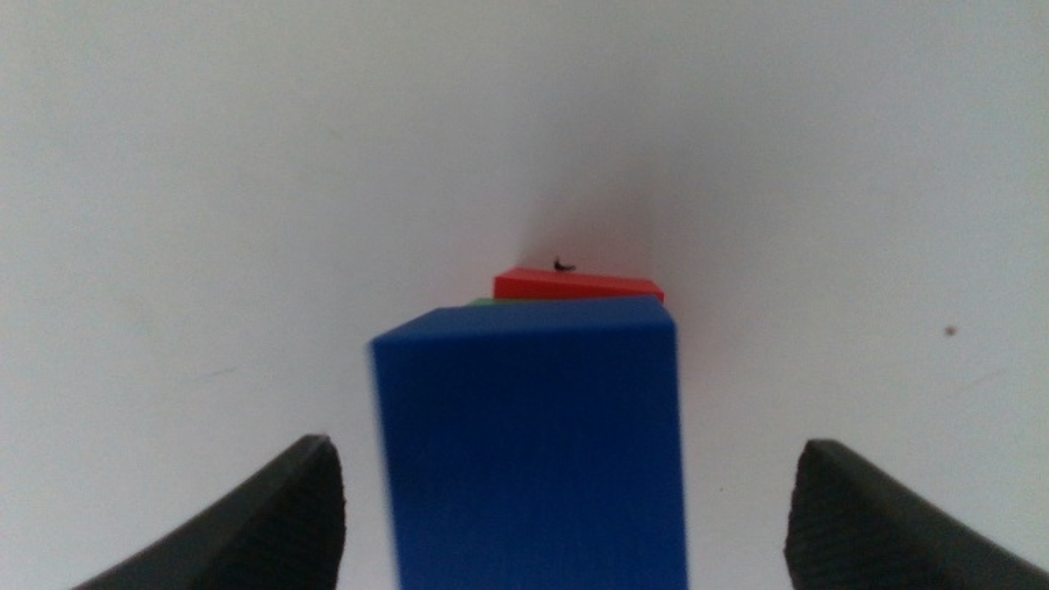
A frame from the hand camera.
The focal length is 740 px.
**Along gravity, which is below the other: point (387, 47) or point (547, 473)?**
Point (387, 47)

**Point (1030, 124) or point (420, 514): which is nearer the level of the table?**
Point (1030, 124)

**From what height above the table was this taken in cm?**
Roughly 26.2 cm

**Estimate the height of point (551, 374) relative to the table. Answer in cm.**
Roughly 12.4 cm

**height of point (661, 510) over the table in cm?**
Roughly 12.0 cm

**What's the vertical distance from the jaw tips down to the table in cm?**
Roughly 14.6 cm

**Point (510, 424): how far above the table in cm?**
Roughly 12.5 cm

